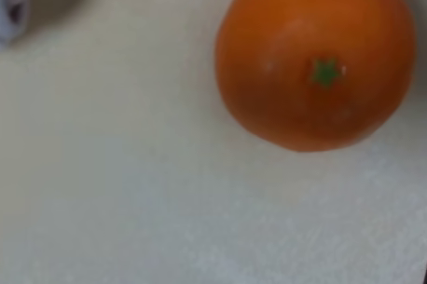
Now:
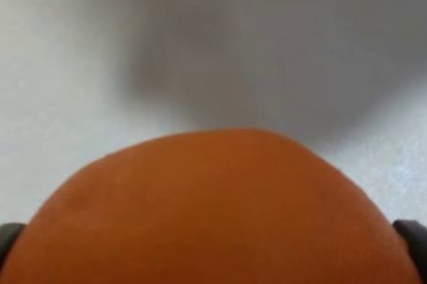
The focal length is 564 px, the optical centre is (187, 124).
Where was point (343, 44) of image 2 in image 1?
out of view
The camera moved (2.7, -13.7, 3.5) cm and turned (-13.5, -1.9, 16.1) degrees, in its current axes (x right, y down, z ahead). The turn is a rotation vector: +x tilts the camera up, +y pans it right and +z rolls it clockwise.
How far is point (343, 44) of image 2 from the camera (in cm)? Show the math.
In image 1: out of view, so can't triangulate
Depth by eye ≈ 16.4 cm
